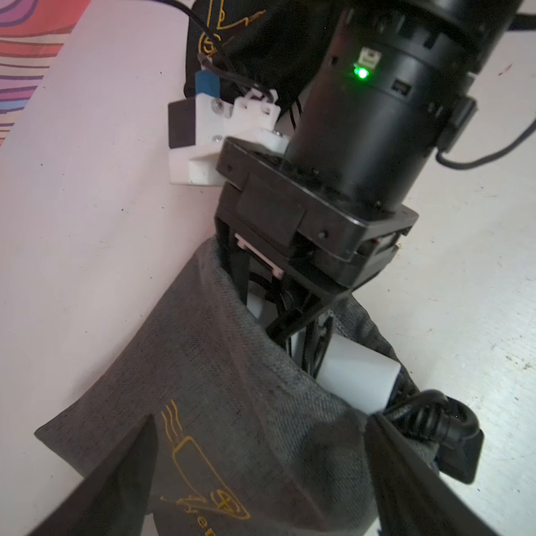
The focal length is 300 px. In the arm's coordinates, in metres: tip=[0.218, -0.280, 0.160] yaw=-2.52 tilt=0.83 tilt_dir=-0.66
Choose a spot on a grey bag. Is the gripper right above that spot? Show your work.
Grey bag: at (262, 464)
Spot straight below the gripper: (279, 420)
Error right in the picture ≈ -0.016 m
Error up in the picture ≈ -0.023 m
Picture right, in the arm's axes = (cos(yaw), sin(yaw)) = (cos(-2.52), sin(-2.52)) = (-0.813, -0.582)
Picture up, in the arm's axes = (-sin(yaw), cos(yaw)) = (0.582, -0.813)
Move = error right * picture right + error up * picture up = -0.016 * (-0.813, -0.582) + (-0.023) * (0.582, -0.813) = (0.000, 0.028) m
Target = tip + move = (0.218, -0.280) + (0.000, 0.028) = (0.218, -0.252) m
Length of the move = sqrt(0.000^2 + 0.028^2) = 0.028 m
Lined up (within 0.02 m)? 0.028 >= 0.02, so no
